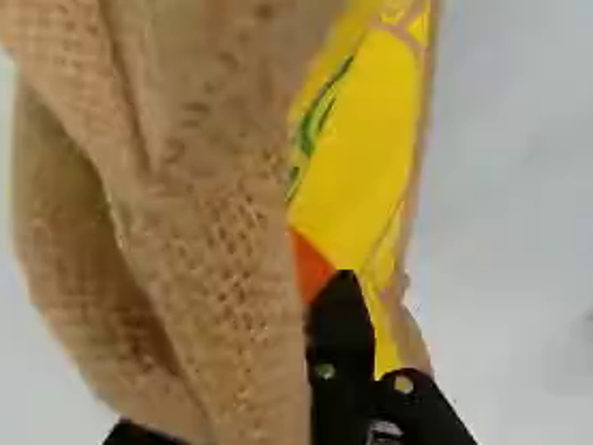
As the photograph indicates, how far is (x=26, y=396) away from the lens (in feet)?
2.173

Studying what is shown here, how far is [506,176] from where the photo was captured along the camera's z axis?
47.1 cm

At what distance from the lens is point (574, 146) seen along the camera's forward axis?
45.4 centimetres

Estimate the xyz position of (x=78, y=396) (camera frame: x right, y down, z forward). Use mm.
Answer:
(-272, 216, 661)

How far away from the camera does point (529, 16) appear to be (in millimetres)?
373

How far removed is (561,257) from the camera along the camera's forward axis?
0.538 metres

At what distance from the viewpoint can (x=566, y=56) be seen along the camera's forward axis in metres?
0.397

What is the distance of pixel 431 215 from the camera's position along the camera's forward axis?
49.4cm

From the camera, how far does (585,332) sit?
61.0cm

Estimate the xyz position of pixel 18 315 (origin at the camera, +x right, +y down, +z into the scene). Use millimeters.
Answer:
(-305, 101, 571)

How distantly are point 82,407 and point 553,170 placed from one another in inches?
24.31

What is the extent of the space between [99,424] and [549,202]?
0.613 m

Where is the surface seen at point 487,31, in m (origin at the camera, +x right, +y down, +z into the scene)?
(0.145, -0.146, 0.379)

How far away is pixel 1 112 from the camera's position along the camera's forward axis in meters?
0.421
